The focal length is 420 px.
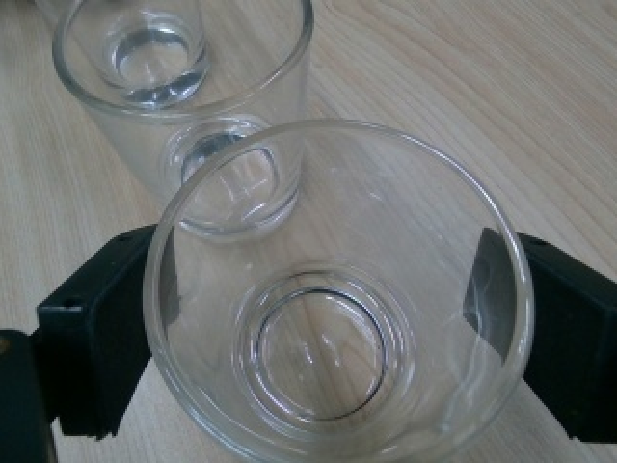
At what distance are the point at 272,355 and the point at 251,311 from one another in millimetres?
18

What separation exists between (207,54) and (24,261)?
0.140 metres

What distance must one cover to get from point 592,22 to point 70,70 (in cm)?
26.7

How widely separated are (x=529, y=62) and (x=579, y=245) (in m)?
0.107

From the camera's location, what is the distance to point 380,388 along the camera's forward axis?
0.460ft

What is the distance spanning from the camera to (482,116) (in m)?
0.209

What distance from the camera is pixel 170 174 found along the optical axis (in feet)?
0.341

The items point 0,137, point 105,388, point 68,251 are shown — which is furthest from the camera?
point 0,137

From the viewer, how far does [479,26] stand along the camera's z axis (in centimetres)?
24.0

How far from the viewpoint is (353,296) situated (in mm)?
160

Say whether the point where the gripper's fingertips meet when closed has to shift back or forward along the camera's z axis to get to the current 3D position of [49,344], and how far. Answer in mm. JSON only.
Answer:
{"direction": "back", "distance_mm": 49}

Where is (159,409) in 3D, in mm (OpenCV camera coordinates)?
(-53, 64, 146)

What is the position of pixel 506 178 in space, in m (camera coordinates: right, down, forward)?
(0.088, -0.024, 0.193)

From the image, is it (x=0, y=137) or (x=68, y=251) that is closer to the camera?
(x=68, y=251)

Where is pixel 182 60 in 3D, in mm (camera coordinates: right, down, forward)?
(-65, -88, 212)

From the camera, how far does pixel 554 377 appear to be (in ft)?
0.260

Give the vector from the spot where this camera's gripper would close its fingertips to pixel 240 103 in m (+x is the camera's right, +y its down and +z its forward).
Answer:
(-0.018, -0.038, -0.009)

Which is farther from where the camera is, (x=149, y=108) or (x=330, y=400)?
(x=149, y=108)

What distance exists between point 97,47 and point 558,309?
19.6cm

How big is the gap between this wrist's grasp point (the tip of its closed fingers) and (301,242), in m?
0.042

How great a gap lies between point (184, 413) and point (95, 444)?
3.2 centimetres

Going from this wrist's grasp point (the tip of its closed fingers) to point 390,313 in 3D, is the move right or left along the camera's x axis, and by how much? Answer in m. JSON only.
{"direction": "right", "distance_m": 0.027}

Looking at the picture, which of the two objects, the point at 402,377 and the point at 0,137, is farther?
the point at 0,137

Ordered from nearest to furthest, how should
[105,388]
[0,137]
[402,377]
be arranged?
[105,388], [402,377], [0,137]

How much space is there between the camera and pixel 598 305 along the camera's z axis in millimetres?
69

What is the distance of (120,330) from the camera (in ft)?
0.238

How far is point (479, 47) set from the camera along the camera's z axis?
0.232 metres
